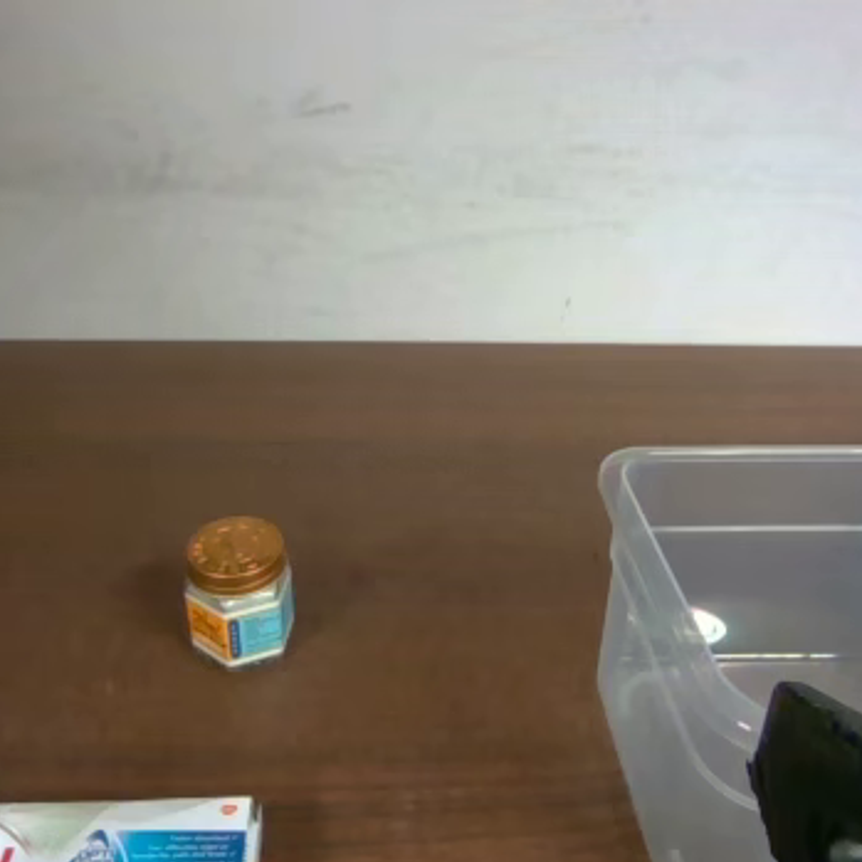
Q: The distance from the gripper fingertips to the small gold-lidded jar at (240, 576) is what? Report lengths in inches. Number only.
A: 9.0
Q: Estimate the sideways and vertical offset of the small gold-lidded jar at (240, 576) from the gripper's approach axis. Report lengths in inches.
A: left: 2.1, down: 4.5
